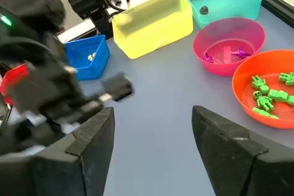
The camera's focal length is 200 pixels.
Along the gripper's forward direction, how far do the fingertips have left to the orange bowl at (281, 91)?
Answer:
Roughly 6.5 inches.
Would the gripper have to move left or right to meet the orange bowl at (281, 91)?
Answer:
I'm going with right.
